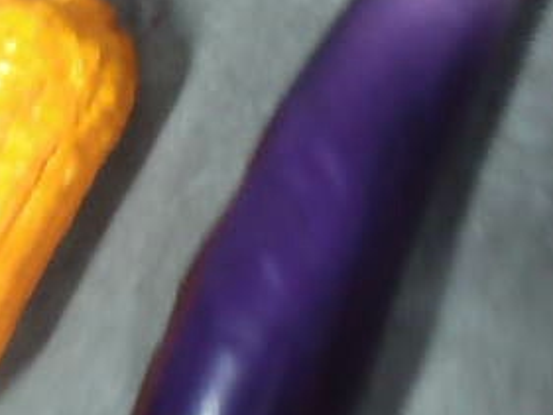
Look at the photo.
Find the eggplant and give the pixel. 307,227
